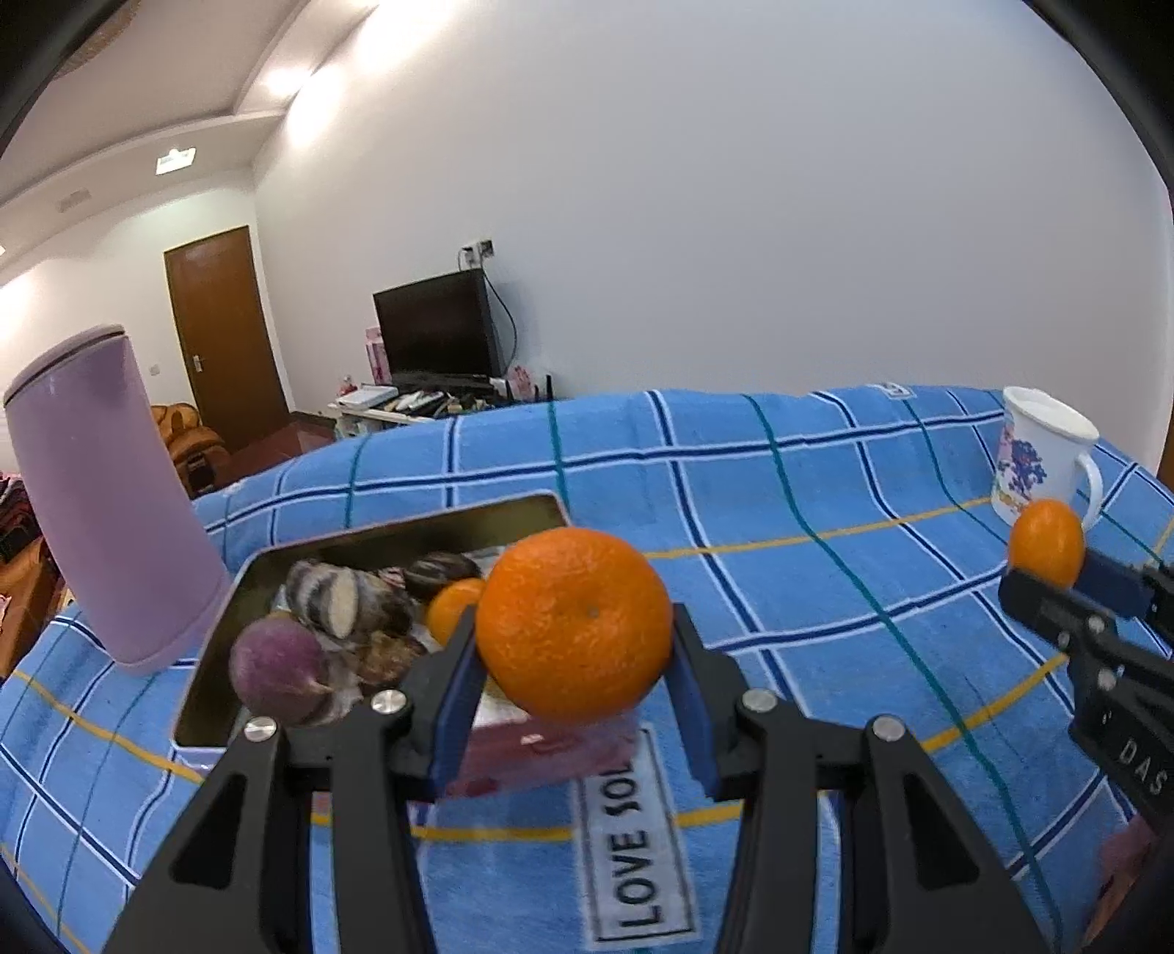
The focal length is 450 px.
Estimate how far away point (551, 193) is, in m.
1.294
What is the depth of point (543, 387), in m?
1.532
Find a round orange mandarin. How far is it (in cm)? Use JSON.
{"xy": [574, 622], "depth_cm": 9.0}
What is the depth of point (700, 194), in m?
1.038
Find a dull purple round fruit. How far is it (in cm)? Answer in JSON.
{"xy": [279, 672], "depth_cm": 15.5}
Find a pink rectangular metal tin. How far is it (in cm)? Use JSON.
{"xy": [412, 525], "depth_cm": 25.1}
